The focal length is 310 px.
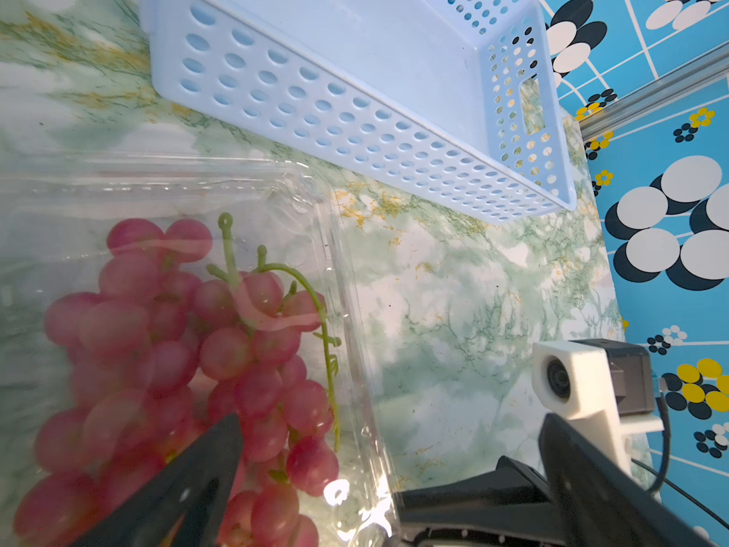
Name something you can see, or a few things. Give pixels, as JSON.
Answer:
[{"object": "clear clamshell", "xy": [351, 294]}, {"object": "red grapes", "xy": [197, 360]}]

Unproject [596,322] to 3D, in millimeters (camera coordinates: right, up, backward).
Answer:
(363, -70, -459)

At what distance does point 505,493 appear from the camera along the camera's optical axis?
15.5 cm

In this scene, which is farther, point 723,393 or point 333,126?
point 723,393

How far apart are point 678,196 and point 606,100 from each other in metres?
0.225

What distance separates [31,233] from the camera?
0.136 metres

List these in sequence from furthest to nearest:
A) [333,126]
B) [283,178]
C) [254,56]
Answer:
1. [283,178]
2. [333,126]
3. [254,56]

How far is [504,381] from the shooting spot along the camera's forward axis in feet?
0.985

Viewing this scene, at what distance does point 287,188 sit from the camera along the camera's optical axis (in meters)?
0.203

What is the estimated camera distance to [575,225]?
1.589 feet

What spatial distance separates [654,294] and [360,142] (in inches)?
25.81

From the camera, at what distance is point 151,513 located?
7.1 cm

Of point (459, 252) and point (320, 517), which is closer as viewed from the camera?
point (320, 517)

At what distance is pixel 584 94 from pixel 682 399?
55.1 cm

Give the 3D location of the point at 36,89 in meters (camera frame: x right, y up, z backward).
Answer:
(-0.147, 0.077, -0.144)

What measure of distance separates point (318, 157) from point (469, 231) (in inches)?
6.89

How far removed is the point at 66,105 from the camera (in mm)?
148

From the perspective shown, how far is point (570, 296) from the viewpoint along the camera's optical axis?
42.3 cm
